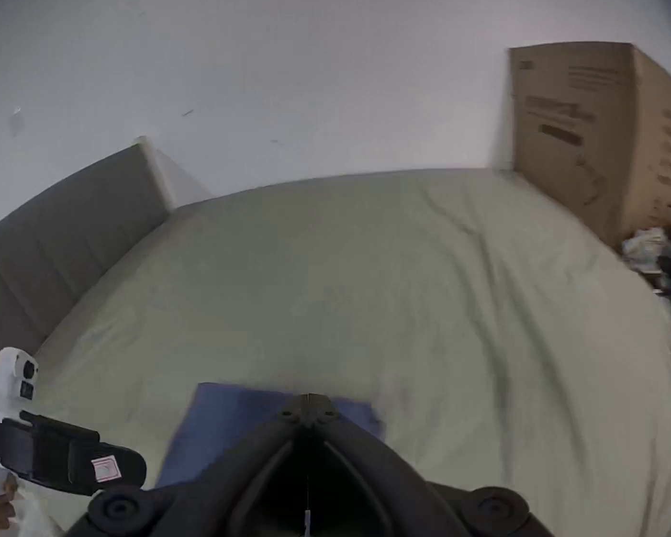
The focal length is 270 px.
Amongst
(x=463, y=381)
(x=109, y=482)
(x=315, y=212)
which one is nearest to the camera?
(x=109, y=482)

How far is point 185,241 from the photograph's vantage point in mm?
725

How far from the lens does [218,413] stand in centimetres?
27.5

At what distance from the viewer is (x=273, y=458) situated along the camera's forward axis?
0.066 meters

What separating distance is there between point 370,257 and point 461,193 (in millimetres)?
416

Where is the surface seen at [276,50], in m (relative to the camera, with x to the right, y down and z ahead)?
(-0.182, -0.765, 0.741)

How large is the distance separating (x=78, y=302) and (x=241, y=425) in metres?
0.736

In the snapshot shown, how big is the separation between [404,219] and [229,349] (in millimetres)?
466

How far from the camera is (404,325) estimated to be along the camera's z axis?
1.186ft

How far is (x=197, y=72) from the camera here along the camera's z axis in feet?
2.541

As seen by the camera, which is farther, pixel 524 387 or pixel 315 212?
pixel 315 212

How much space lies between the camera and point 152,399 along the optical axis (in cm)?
29.4

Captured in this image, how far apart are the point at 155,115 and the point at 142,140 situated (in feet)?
0.422

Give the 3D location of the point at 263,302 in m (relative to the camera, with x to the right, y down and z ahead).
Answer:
(-0.120, 0.057, 0.442)

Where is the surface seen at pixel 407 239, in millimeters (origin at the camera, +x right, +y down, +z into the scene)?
(147, -61, 547)

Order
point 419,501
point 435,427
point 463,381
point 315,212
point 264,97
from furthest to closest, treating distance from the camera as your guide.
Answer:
point 264,97
point 315,212
point 463,381
point 435,427
point 419,501

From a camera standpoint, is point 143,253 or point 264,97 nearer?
point 143,253

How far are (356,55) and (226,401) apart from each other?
1.025m

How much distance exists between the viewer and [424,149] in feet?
3.030

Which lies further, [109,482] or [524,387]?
[524,387]

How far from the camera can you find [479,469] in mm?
192

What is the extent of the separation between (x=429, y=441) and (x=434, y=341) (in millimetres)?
134

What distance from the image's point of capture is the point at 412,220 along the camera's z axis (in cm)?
61.3
